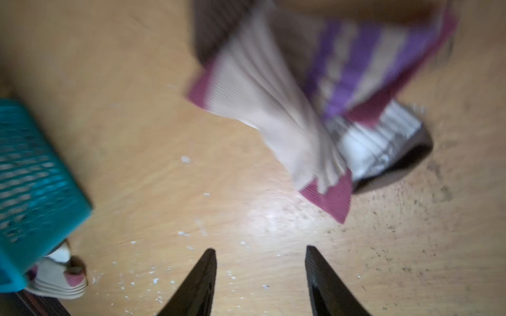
Would you say the blue basket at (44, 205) is left or right of the gripper? Use a full sentence.
Answer:
With respect to the fingers, the blue basket is located on the left.
